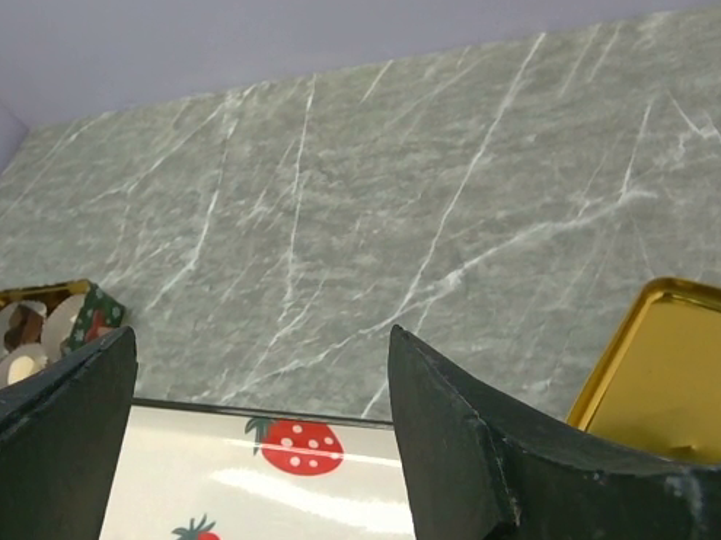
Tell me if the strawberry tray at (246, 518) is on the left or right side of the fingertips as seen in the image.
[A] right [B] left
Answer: [B]
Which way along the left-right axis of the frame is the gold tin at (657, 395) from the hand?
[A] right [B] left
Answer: [A]
